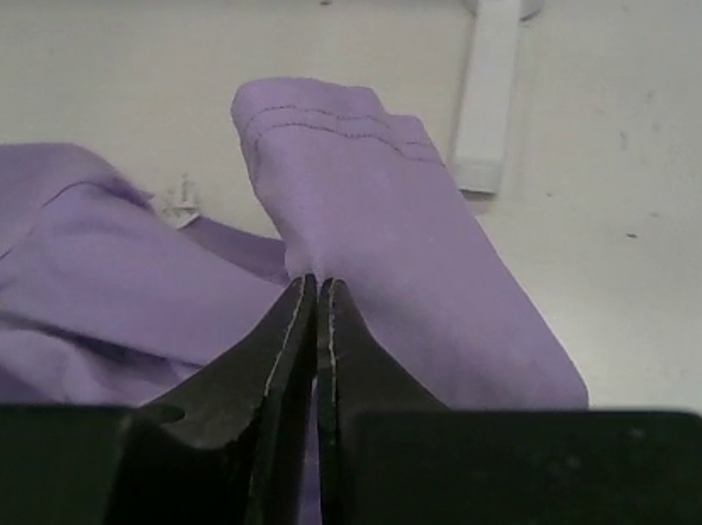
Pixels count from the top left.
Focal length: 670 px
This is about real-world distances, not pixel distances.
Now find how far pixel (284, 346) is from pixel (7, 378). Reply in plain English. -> I get 259 mm.
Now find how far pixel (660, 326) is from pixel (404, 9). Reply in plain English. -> I get 270 mm.
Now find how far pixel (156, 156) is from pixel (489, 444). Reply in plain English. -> I get 404 mm.
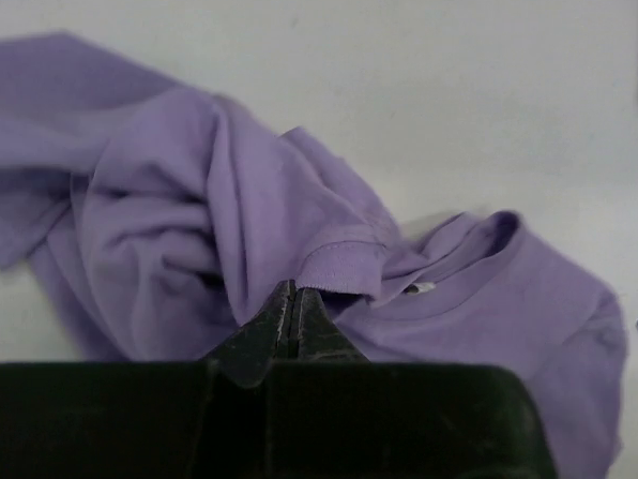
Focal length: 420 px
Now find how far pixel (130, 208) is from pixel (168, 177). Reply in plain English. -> I get 23 mm.
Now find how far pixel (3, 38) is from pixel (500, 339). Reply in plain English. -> I get 353 mm.
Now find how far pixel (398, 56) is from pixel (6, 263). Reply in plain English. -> I get 275 mm.
